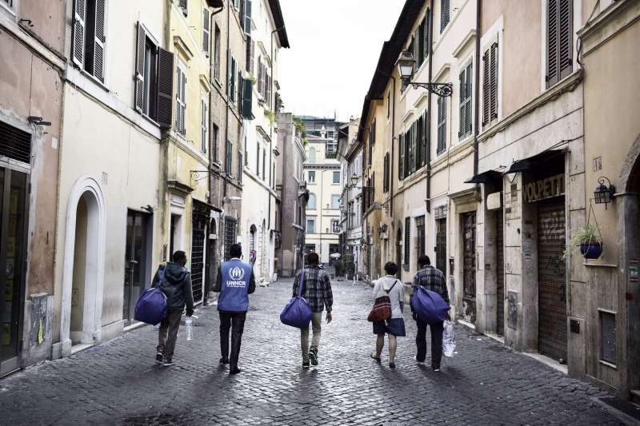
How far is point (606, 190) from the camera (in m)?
7.305
